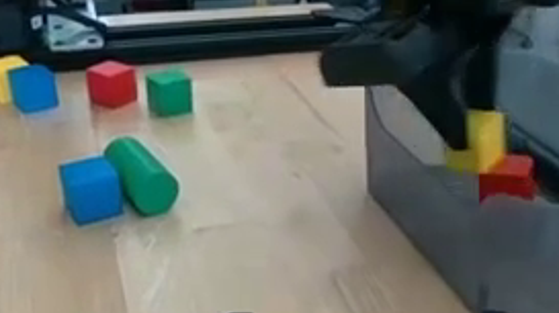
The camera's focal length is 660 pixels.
Between the yellow cube at x=478, y=158 and the green block at x=168, y=86, which has the smaller pixel column number, counting from the image's left edge: the green block at x=168, y=86 or the yellow cube at x=478, y=158?
Answer:
the green block
To help a person at the camera spot the yellow cube at x=478, y=158, should I tell them it's left or right of the green block at x=168, y=86?
Answer:
right
